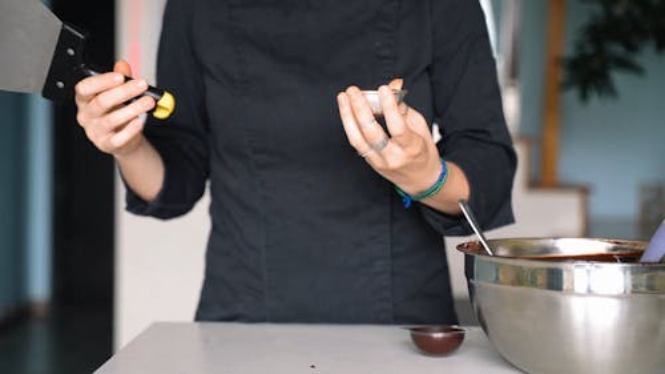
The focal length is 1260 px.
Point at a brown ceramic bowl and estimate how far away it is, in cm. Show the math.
Position in the image: (436, 338)
Endpoints: (411, 338), (463, 340)
Size in pixels = √((463 − 411)² + (340 − 338)²) = 52 px
True size ≈ 5.6 cm
Distance = focal length × true size / size in pixels = 1260 × 5.6 / 52 = 135.7 cm
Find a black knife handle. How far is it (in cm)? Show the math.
Position in the image: (79, 71)
Endpoints: (52, 59), (173, 109)
Size in pixels = √((173 − 52)² + (109 − 59)²) = 131 px
True size ≈ 14.8 cm
Distance = focal length × true size / size in pixels = 1260 × 14.8 / 131 = 142.4 cm
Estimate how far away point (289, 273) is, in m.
1.630
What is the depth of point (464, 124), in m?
1.620
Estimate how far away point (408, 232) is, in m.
1.643
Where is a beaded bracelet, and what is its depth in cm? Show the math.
Position in the image: (428, 190)
Endpoints: (403, 202), (447, 173)
Size in pixels = √((447 − 403)² + (202 − 173)²) = 53 px
True size ≈ 6.2 cm
Distance = focal length × true size / size in pixels = 1260 × 6.2 / 53 = 147.4 cm
